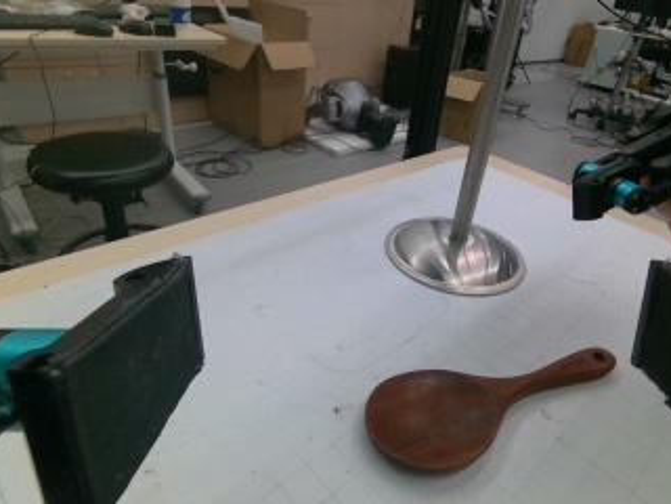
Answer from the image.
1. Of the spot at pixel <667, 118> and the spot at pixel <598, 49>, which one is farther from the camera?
spot at pixel <598, 49>
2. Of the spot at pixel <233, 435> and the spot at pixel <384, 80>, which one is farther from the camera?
spot at pixel <384, 80>
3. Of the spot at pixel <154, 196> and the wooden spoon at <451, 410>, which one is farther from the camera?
spot at pixel <154, 196>
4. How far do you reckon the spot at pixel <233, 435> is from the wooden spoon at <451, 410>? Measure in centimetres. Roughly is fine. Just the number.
14
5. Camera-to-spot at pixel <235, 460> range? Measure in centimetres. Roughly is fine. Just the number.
27
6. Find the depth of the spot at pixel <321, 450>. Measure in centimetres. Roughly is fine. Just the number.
27
